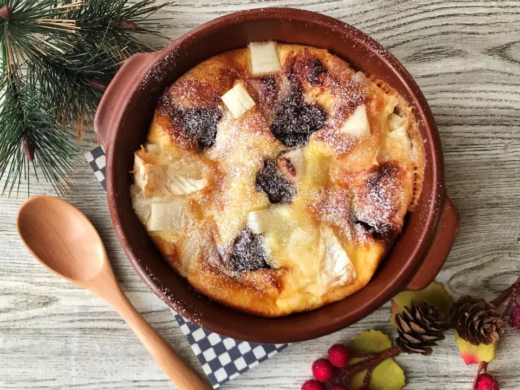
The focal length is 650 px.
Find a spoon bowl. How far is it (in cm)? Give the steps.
Position in the image: (61, 238)
Edges: (24, 202), (98, 273)
Span in the image = √((98 - 24)² + (273 - 202)²) = 103 px
Physical span ≈ 6.3 cm
Distance = focal length × physical span / span in the image = 650 × 6.3 / 103 = 39.8 cm
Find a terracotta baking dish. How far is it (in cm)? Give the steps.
Position in the image: (221, 38)
Edges: (118, 73), (433, 279)
Span in the image = √((433 - 118)² + (279 - 73)²) = 376 px
Physical span ≈ 19.7 cm
Distance = focal length × physical span / span in the image = 650 × 19.7 / 376 = 34.1 cm
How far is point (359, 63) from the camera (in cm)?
35.3
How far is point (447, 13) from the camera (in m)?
0.399
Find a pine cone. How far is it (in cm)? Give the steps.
Position in the image: (419, 328)
Edges: (405, 351), (432, 306)
Span in the image = √((432 - 405)² + (351 - 306)²) = 52 px
Physical span ≈ 3.1 cm
Distance = focal length × physical span / span in the image = 650 × 3.1 / 52 = 38.8 cm
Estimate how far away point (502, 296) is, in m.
0.399
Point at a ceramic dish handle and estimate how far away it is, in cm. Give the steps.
Position in the image: (118, 95)
Edges: (98, 139), (140, 53)
Span in the image = √((140 - 98)² + (139 - 53)²) = 96 px
Physical span ≈ 5.0 cm
Distance = focal length × physical span / span in the image = 650 × 5.0 / 96 = 33.9 cm
